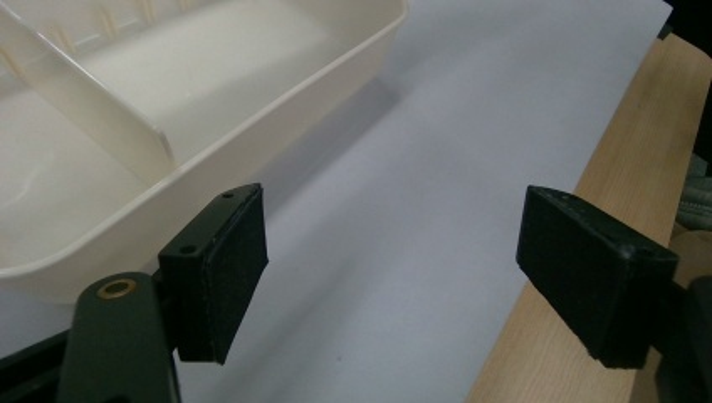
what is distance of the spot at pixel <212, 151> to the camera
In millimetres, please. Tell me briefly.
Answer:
Roughly 127 millimetres.
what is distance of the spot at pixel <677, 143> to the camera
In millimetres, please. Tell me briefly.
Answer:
Roughly 332 millimetres.
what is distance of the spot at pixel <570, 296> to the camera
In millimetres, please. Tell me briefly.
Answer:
Roughly 81 millimetres.
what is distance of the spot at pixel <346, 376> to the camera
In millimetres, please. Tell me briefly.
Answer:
Roughly 149 millimetres.
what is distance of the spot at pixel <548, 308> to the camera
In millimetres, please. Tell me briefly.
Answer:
Roughly 206 millimetres.
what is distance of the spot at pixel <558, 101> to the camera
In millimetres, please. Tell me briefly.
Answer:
Roughly 281 millimetres.
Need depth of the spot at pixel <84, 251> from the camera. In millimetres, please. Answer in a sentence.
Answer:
I'd say 104 millimetres.
